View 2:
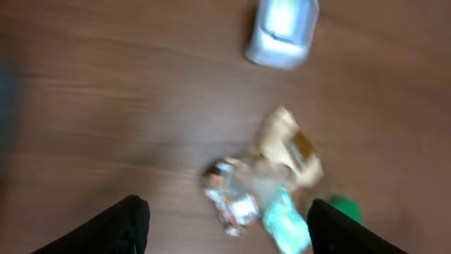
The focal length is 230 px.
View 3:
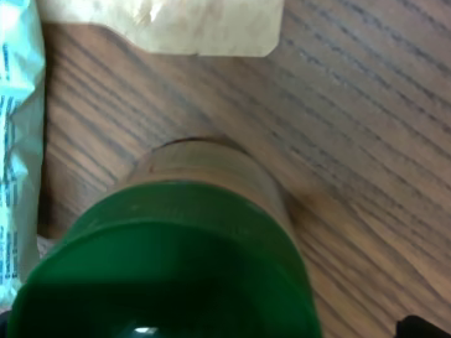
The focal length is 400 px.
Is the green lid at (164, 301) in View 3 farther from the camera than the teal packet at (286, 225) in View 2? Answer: no
